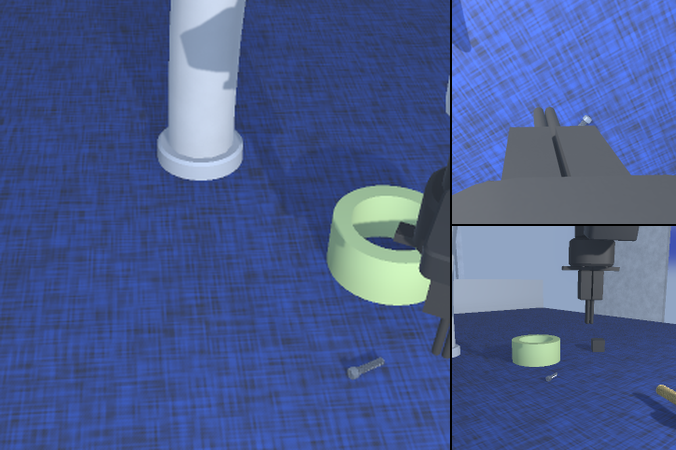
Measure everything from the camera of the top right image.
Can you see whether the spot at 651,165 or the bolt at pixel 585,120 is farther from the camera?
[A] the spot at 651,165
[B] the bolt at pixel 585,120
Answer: A
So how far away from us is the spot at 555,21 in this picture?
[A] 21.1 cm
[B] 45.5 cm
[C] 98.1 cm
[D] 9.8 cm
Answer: A
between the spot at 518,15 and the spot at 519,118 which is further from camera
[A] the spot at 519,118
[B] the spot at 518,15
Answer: A
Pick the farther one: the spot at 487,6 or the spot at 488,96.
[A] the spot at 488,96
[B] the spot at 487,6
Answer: A
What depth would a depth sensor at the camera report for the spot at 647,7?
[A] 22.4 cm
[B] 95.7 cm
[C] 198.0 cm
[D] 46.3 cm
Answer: A
